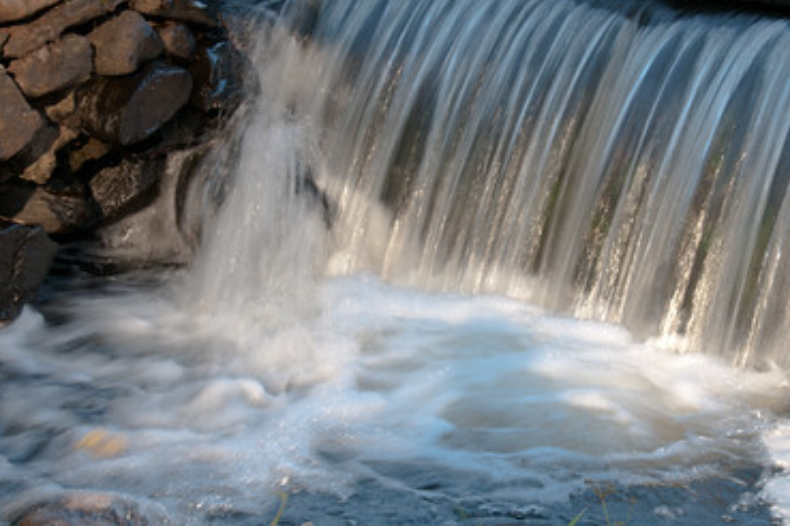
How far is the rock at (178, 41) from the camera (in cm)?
616.0
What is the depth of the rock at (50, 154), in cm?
587.1
